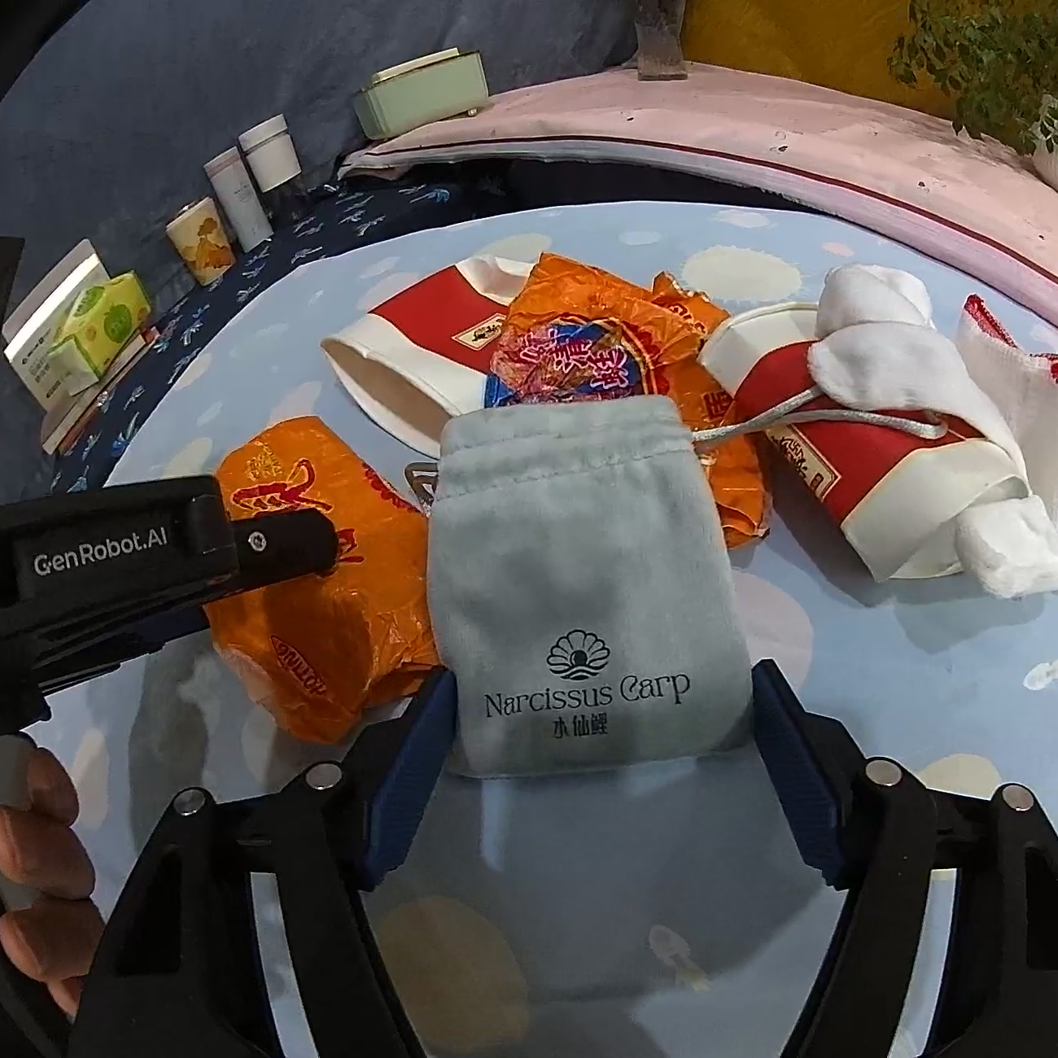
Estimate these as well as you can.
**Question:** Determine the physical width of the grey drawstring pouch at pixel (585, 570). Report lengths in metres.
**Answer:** Maybe 0.072 metres.

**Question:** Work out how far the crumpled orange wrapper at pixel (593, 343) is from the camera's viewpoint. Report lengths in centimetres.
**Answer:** The crumpled orange wrapper at pixel (593, 343) sits about 15.4 centimetres away.

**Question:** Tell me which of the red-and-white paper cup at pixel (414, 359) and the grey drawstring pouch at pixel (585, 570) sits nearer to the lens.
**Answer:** That's the grey drawstring pouch.

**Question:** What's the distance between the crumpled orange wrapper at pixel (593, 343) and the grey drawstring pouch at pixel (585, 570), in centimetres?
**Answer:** Somewhere around 8.1 centimetres.

